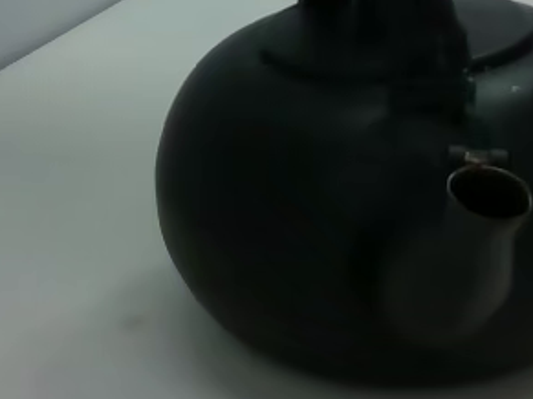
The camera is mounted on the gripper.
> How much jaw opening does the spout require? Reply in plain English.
In reality, the spout is 0.026m wide.
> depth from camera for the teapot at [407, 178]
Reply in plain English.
As far as I can tell, the teapot at [407, 178] is 0.256m from the camera.
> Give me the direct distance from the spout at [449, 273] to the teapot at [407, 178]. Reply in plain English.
From the spout at [449, 273] to the teapot at [407, 178] it is 0.024m.
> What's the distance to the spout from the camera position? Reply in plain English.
The camera is separated from the spout by 0.247m.
